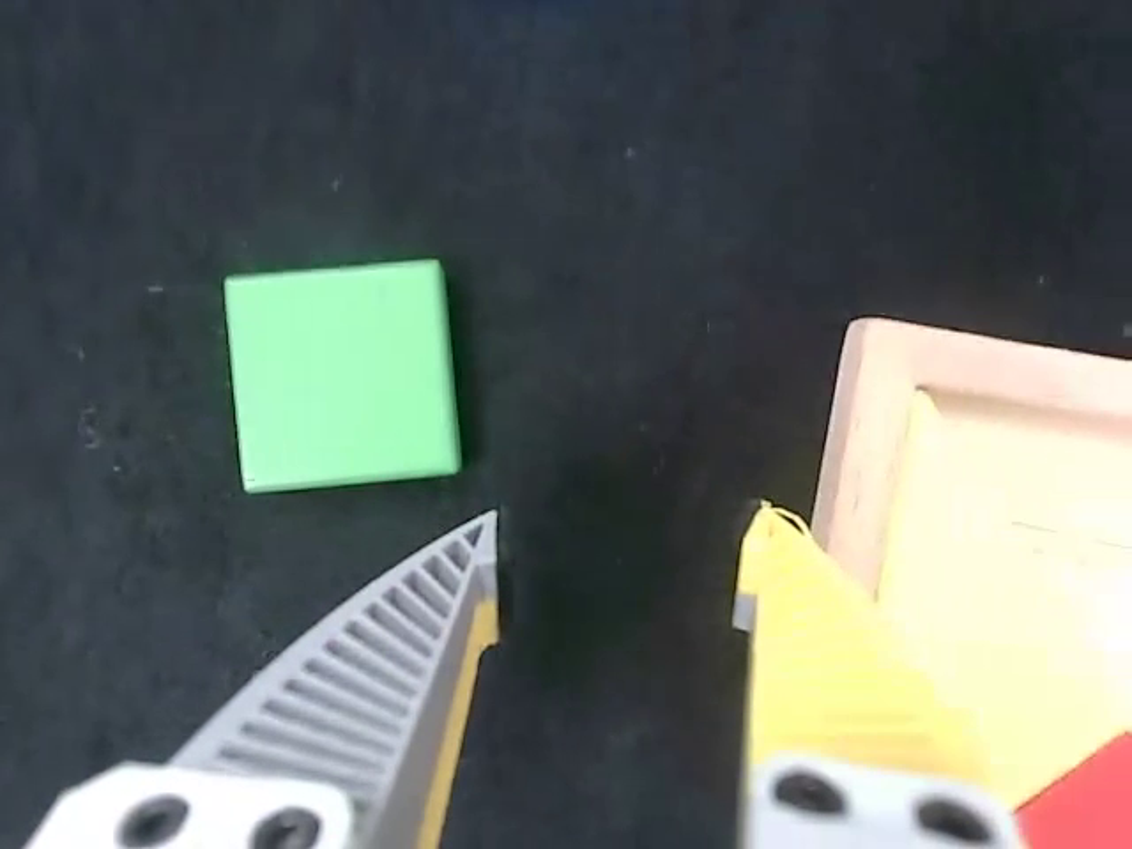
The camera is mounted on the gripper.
Does the green square surpass 86 mm in width?

No.

